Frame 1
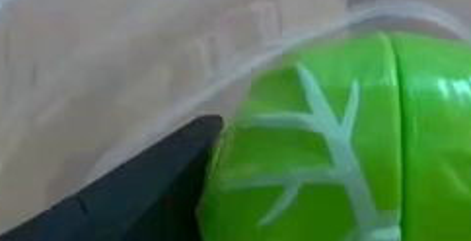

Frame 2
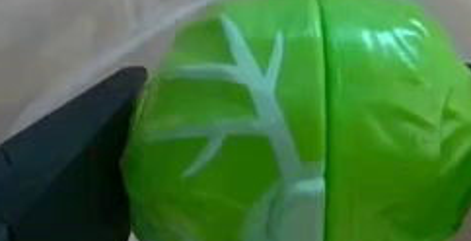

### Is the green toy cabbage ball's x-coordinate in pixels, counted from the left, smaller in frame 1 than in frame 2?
No.

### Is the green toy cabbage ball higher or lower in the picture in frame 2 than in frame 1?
Higher.

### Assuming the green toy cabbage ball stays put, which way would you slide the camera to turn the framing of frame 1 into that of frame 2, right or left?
Right.

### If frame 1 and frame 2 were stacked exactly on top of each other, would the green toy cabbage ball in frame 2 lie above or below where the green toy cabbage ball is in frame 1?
Above.

